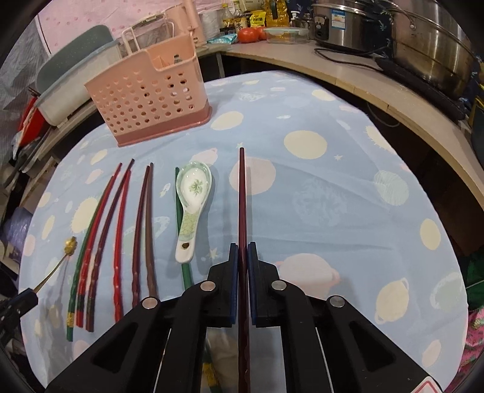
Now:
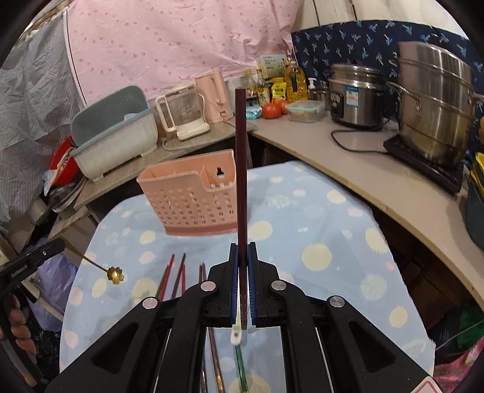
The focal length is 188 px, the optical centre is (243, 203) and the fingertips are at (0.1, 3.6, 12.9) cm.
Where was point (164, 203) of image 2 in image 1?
[111, 103]
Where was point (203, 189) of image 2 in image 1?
[153, 69]
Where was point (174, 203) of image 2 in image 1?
[122, 99]
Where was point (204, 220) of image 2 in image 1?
[157, 115]
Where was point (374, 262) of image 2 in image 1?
[385, 159]
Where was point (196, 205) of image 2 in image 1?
[146, 95]
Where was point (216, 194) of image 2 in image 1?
[168, 76]
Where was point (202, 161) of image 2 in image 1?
[157, 51]
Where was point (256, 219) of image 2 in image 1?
[223, 111]
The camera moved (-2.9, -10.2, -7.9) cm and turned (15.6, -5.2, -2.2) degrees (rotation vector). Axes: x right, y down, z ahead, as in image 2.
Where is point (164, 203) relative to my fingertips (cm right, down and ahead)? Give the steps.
Same point in image 1: (111, 103)
Lens distortion: too large to triangulate
Depth ≈ 34.2 cm
Right of the camera ≈ -15.3 cm
Down from the camera ≈ 0.0 cm
From the fingertips = (right, down, depth) - fingertips = (-15.3, 0.0, 34.2) - (0.1, 3.6, 12.9) = (-15.4, -3.6, 21.3) cm
Would closing now pinch that exact spot? no
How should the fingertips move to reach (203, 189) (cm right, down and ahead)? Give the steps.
Same point in image 1: (153, 69)
Lens distortion: too large to triangulate
Depth ≈ 31.3 cm
Right of the camera = (x - centre x) × depth / focal length = (203 - 243) × 31.3 / 188 = -6.7 cm
Down from the camera = (y - centre y) × depth / focal length = (189 - 203) × 31.3 / 188 = -2.3 cm
From the fingertips = (right, down, depth) - fingertips = (-6.7, -2.3, 31.3) - (0.1, 3.6, 12.9) = (-6.8, -5.9, 18.4) cm
Would closing now pinch that exact spot? no
